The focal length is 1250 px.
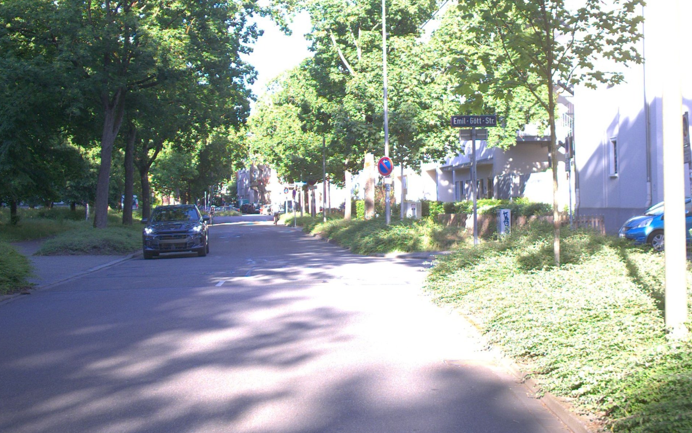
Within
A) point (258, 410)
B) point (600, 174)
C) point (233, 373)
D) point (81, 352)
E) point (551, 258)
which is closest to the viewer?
point (258, 410)

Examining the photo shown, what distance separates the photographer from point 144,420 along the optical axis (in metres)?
8.72

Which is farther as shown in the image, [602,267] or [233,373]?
[602,267]

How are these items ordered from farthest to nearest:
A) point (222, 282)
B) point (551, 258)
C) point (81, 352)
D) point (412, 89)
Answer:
point (412, 89)
point (222, 282)
point (551, 258)
point (81, 352)

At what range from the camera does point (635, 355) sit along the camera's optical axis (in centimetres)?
861

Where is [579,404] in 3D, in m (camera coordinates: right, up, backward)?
(1.66, -1.33, -8.92)

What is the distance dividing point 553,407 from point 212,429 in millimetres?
2596

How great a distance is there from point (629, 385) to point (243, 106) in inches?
1909

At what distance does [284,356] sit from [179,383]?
1.95 m

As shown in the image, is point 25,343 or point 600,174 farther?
point 600,174

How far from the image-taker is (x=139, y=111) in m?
54.8

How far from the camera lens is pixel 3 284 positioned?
20.8 meters

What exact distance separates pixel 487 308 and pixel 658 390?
26.9ft

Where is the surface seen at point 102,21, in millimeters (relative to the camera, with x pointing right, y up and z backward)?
(-8301, 6591, -42500)

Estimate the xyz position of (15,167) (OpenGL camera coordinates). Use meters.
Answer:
(-12.77, 1.90, -48.37)

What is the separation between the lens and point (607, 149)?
43.8 m

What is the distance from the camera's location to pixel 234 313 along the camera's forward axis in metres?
17.0

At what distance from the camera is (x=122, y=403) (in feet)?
30.9

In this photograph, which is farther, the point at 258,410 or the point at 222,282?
the point at 222,282

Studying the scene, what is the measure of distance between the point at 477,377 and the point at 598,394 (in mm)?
3050

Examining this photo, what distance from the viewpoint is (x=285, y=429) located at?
8.51 meters

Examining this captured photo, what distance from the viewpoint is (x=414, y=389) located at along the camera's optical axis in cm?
1019

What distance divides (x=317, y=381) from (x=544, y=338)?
200cm
